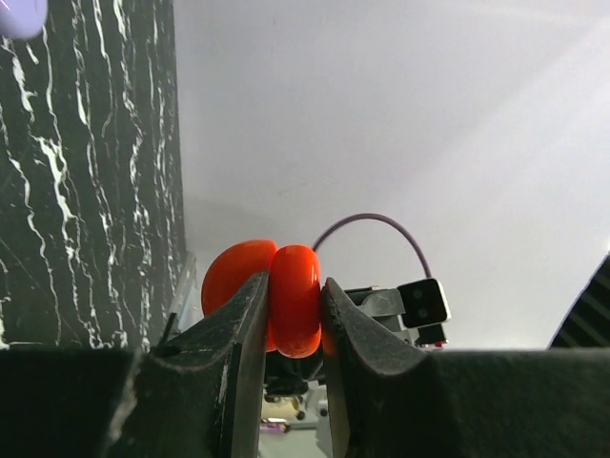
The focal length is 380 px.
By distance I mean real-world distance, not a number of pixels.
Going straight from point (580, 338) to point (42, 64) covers 235.6cm.
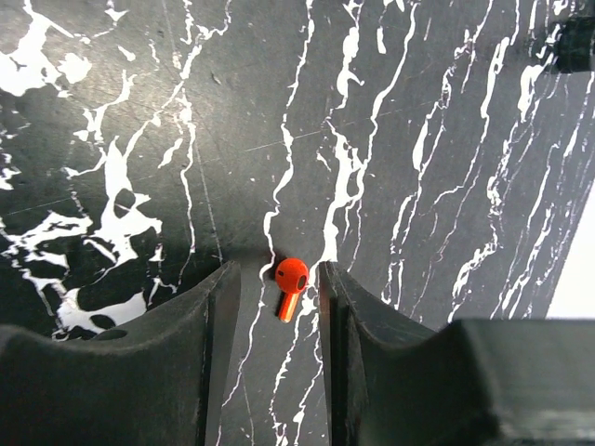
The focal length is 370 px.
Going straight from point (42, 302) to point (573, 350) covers 13.3cm.
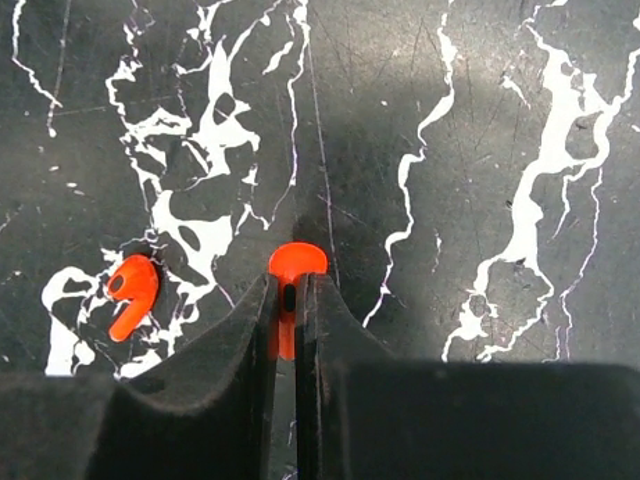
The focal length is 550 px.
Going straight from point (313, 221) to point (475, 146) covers 5.4cm.
